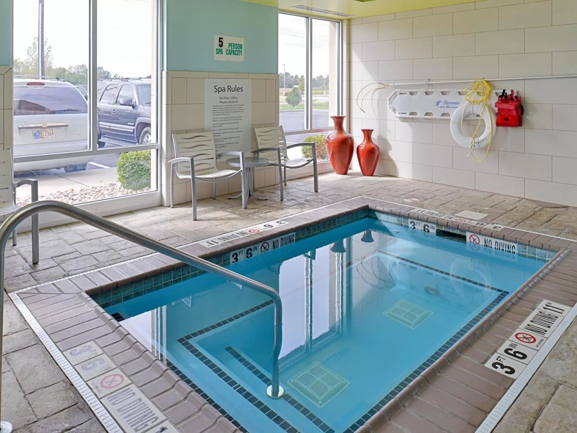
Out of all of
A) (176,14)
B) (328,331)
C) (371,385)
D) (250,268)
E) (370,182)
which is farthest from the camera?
(370,182)

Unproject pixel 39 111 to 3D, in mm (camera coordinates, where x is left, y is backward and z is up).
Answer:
(2216, -4378, 937)

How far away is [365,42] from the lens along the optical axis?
7096 millimetres

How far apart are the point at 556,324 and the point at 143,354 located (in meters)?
2.16

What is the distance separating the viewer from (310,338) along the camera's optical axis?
2929mm

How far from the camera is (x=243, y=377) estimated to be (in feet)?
8.26

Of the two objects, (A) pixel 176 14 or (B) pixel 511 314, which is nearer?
(B) pixel 511 314

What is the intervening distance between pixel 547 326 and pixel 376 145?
4648mm

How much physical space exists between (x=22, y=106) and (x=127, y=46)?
1.22 m

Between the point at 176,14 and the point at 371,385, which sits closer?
the point at 371,385

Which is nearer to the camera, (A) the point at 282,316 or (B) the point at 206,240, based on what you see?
(A) the point at 282,316

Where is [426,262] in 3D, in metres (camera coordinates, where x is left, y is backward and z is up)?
(-1.17, -4.17, -0.39)

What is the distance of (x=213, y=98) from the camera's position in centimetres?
552

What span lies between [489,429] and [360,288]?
1.87 m

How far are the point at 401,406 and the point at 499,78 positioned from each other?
4852 millimetres

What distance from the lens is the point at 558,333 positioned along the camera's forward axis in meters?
2.54

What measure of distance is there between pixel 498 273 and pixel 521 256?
0.39m

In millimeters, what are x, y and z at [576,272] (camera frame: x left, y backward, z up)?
(-1969, -3362, -383)

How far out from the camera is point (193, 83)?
5310 millimetres

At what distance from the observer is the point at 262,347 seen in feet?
9.24

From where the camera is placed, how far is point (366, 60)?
7.14 metres

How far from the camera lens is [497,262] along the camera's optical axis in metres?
4.06

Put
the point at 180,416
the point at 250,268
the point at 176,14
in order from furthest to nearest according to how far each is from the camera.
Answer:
the point at 176,14, the point at 250,268, the point at 180,416
